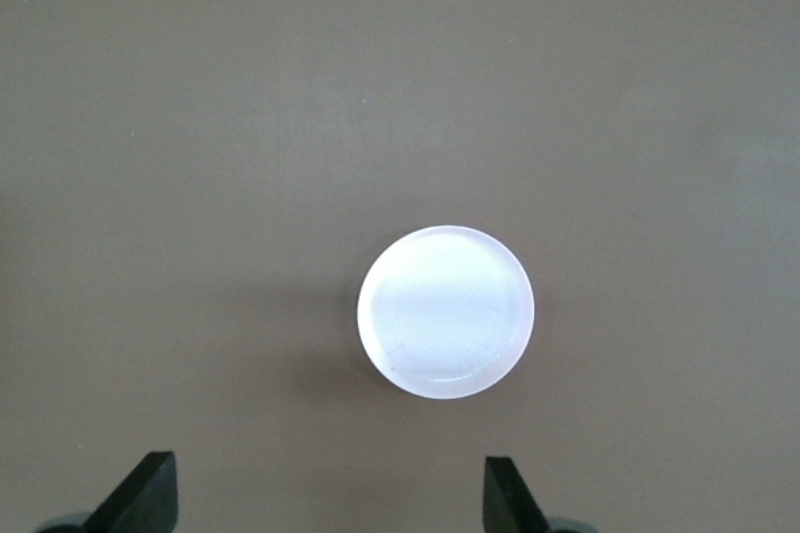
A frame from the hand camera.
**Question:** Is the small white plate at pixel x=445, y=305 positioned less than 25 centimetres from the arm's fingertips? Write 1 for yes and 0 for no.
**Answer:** 0

